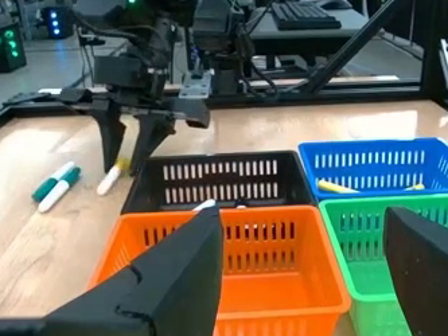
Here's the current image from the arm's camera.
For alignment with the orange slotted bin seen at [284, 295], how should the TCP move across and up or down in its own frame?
To center the orange slotted bin seen at [284, 295] on the tool axis, the gripper moves 8 millimetres right and 163 millimetres down.
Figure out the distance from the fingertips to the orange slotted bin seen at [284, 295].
The orange slotted bin seen at [284, 295] lies roughly 240 millimetres from the fingertips.
